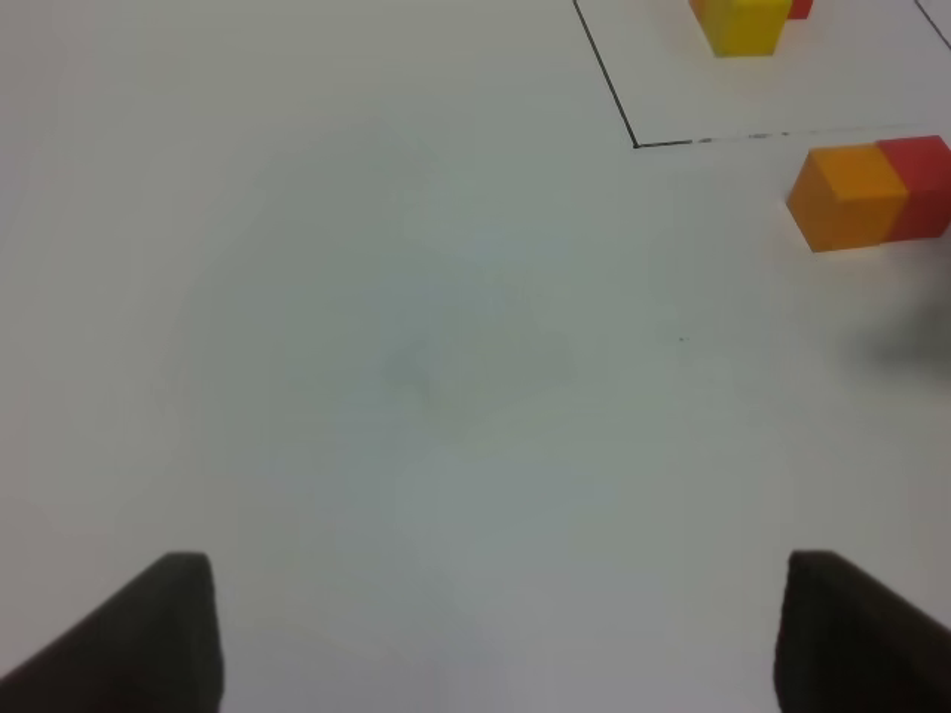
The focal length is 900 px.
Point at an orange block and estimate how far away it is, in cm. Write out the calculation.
Position in the image: (850, 196)
Edges: (788, 203), (907, 191)
Apparent size = √((907 − 788)² + (203 − 191)²) = 120 px
Physical size ≈ 6.1 cm
Depth = focal length × physical size ÷ apparent size = 900 × 6.1 ÷ 120 = 45.8 cm
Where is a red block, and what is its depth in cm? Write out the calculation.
Position in the image: (919, 159)
Edges: (913, 139), (923, 237)
Apparent size = √((923 − 913)² + (237 − 139)²) = 99 px
Physical size ≈ 5.2 cm
Depth = focal length × physical size ÷ apparent size = 900 × 5.2 ÷ 99 = 47.3 cm
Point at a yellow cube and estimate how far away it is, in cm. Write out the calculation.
Position in the image: (740, 28)
Edges: (703, 28), (782, 28)
Apparent size = 782 − 703 = 79 px
Physical size ≈ 4.9 cm
Depth = focal length × physical size ÷ apparent size = 900 × 4.9 ÷ 79 = 55.8 cm
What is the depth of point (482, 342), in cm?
44.3
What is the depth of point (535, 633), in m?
0.36
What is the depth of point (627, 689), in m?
0.35
